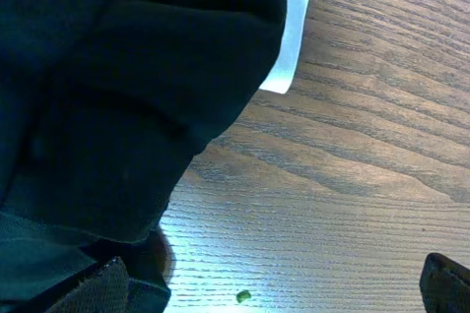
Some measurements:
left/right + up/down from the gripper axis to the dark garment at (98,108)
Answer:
6.4 cm to the left; 3.6 cm up
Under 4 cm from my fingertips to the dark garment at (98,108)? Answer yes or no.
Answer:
no
